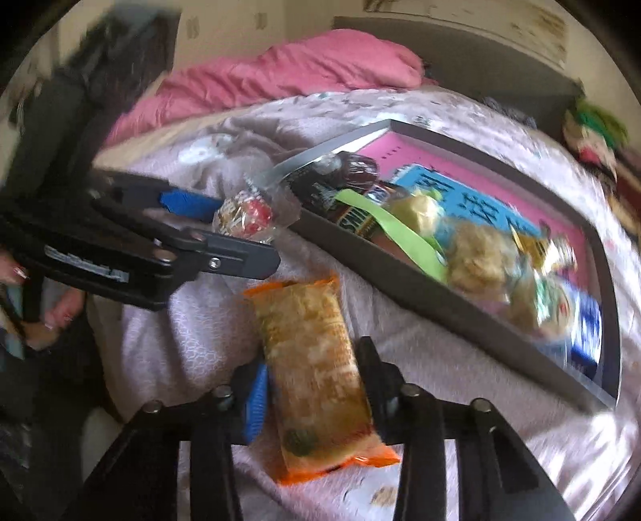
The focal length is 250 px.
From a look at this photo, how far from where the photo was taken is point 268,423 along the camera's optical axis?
9.5cm

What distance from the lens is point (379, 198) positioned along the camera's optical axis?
162mm

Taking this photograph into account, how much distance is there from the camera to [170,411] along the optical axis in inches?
2.51

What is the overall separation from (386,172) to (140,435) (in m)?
0.262

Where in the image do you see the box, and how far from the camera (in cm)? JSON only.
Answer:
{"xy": [384, 256], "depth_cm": 11.8}

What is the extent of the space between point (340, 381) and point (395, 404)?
0.079 feet

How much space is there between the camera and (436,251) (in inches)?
4.98

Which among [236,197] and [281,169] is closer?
[236,197]

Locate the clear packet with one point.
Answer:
(248, 212)

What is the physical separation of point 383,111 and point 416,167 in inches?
9.50

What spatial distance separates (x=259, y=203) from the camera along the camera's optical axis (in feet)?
0.429

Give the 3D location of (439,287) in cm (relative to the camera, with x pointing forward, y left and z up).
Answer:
(10.5, -5.7, -0.3)

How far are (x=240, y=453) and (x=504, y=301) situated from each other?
150 millimetres

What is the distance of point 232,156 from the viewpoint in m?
0.272

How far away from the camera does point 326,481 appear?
81 mm

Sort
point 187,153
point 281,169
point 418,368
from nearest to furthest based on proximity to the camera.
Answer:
1. point 418,368
2. point 281,169
3. point 187,153

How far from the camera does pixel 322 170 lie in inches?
6.18

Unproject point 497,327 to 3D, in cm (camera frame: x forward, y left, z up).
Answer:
(9.1, -8.4, -2.2)

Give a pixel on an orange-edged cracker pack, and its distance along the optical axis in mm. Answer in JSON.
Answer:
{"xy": [312, 352], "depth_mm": 95}

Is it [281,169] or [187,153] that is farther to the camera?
[187,153]
